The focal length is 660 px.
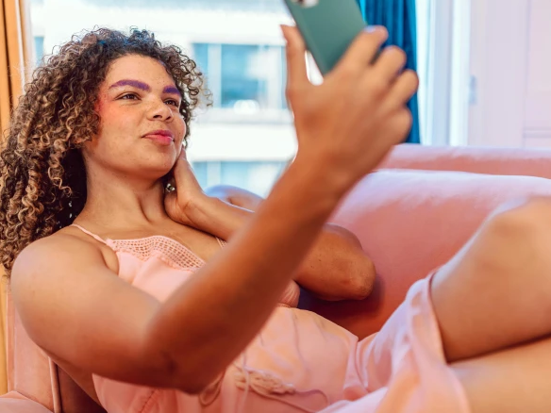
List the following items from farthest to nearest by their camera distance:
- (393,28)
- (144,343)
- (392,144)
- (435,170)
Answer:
(393,28) > (435,170) > (144,343) > (392,144)

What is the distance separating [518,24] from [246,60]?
1.22m

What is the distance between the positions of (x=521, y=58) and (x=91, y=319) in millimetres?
2522

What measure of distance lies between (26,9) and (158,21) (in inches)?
24.9

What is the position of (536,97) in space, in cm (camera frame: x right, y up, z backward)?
(116, 48, -291)

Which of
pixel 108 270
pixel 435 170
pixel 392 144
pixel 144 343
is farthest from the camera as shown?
pixel 435 170

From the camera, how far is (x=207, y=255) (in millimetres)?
1459

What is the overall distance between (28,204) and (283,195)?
982 millimetres

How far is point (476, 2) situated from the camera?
292 centimetres

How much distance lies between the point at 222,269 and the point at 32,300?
0.50 metres

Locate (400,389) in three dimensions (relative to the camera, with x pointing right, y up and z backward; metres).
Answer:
(0.16, -0.24, -0.86)

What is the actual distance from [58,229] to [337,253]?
0.63m

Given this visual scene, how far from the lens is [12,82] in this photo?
2374 millimetres

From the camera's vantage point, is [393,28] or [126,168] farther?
[393,28]

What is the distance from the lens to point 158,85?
4.88ft

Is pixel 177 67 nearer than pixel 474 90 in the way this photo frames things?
Yes

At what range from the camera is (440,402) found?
816mm

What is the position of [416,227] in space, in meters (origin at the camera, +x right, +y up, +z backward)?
(0.32, -0.05, -1.50)

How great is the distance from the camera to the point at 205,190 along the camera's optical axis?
1.72 meters

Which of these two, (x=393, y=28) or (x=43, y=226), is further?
(x=393, y=28)

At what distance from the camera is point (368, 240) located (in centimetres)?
159

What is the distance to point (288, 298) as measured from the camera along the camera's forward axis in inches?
56.7

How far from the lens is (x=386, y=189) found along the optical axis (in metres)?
1.62
